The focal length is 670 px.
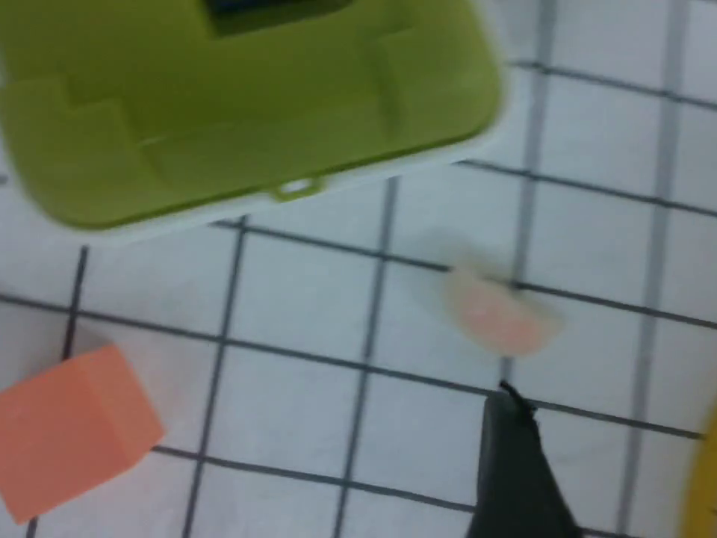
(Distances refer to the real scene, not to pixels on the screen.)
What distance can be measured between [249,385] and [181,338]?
28 mm

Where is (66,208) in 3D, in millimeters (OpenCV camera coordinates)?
(-66, -14, 156)

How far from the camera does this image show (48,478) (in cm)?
19.4

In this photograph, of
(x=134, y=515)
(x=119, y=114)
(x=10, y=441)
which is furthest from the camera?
(x=134, y=515)

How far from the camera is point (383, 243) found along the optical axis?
239mm

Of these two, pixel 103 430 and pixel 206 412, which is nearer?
pixel 103 430

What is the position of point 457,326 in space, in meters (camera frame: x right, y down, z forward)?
(0.035, 0.020, 0.239)

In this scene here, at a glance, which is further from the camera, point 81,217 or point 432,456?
point 432,456

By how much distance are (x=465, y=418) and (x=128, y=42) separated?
0.528 feet

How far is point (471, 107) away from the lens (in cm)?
16.5

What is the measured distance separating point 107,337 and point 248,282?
0.050 meters

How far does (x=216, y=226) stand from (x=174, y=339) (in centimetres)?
4.1

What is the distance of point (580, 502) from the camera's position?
0.239m

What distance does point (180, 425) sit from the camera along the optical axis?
0.759ft

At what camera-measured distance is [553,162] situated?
245mm

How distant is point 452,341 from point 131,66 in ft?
0.460

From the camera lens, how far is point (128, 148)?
150mm

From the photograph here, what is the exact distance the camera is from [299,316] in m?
0.236

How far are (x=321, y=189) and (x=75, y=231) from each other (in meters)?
0.061

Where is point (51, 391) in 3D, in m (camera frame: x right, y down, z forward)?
(-0.087, 0.035, 0.194)

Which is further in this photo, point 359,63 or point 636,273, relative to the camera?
point 636,273

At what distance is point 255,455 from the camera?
23.2 cm

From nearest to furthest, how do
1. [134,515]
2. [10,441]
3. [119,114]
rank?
1. [119,114]
2. [10,441]
3. [134,515]
